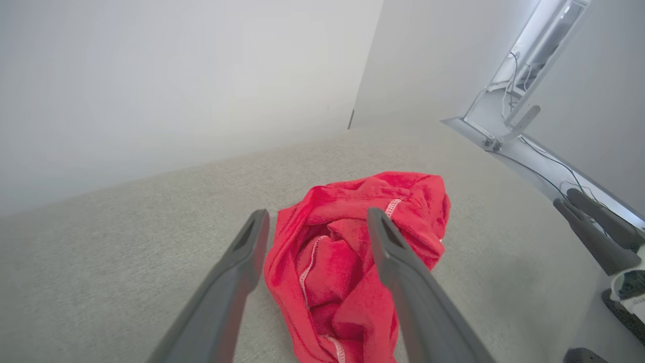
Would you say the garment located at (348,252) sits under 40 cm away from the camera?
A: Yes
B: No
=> A
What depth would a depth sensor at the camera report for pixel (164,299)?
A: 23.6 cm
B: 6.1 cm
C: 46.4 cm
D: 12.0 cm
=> A
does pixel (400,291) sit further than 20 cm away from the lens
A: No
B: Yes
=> A
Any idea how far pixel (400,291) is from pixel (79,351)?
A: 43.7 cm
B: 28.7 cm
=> B
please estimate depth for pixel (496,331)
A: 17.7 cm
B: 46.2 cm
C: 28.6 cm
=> C
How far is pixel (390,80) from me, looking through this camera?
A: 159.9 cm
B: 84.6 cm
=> B
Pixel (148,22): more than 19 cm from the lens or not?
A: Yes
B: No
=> A
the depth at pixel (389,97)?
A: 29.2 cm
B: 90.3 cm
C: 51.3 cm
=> B
